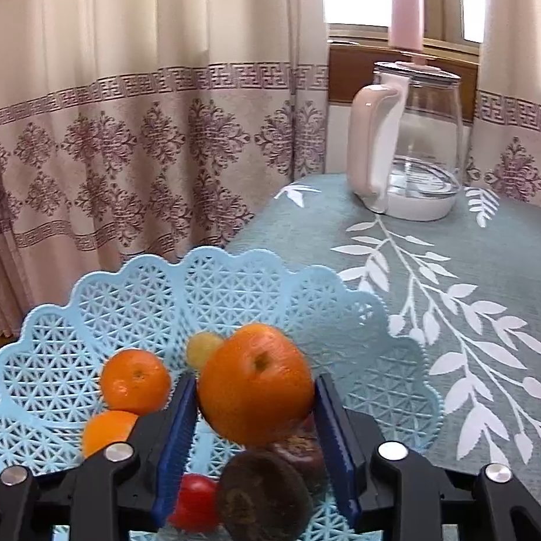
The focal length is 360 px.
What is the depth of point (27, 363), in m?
0.166
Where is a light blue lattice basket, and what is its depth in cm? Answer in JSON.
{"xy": [150, 305], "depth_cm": 23.6}
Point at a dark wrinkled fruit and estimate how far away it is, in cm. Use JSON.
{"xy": [264, 500], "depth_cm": 11.3}
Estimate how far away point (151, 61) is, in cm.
57.8
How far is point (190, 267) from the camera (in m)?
0.246
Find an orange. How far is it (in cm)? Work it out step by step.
Pixel: (254, 385)
Endpoints: (214, 430), (298, 349)
Apparent span = √((298 − 214)² + (430 − 349)²) = 117 px
Real span ≈ 3.7 cm
Depth = focal length × real span / apparent span = 360 × 3.7 / 117 = 11.4 cm
